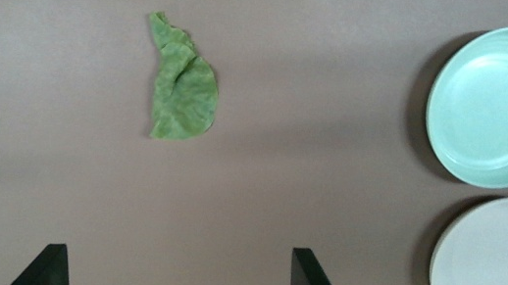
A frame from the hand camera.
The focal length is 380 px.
- How long is the dark green lettuce at (181, 83) in reality? No need to be exact. Answer in a sentence.
- End to end, the dark green lettuce at (181, 83) spans about 125 mm.
- Which is further into the scene, the dark green lettuce at (181, 83) or the beige-pink plate at (476, 264)? Answer in a sentence.
- Of the two, the dark green lettuce at (181, 83) and the beige-pink plate at (476, 264), the farther is the beige-pink plate.
- What's the actual width across the dark green lettuce at (181, 83)? No need to be exact. Answer in a sentence.
- To fit around the dark green lettuce at (181, 83), the fingers should spread 68 mm.
- How far does the dark green lettuce at (181, 83) sit from the mint-green plate at (476, 107)? No need to be exact. Answer in a sentence.
- Measured point to point, the mint-green plate at (476, 107) and the dark green lettuce at (181, 83) are 369 mm apart.
